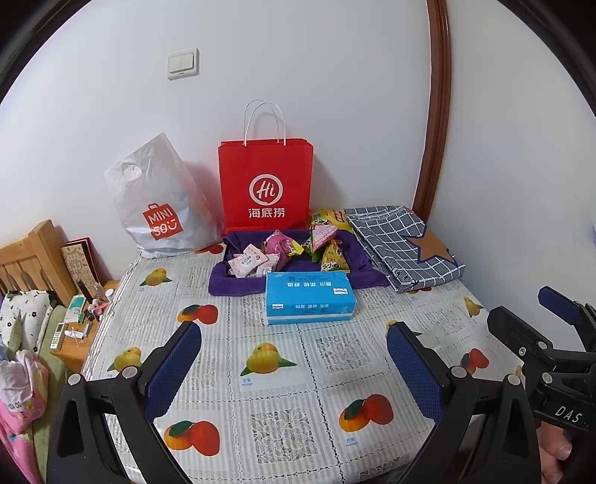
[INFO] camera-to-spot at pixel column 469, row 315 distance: 401 millimeters
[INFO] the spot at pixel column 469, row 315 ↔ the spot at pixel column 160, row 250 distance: 789 millimeters
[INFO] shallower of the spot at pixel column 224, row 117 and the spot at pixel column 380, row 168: the spot at pixel column 224, row 117
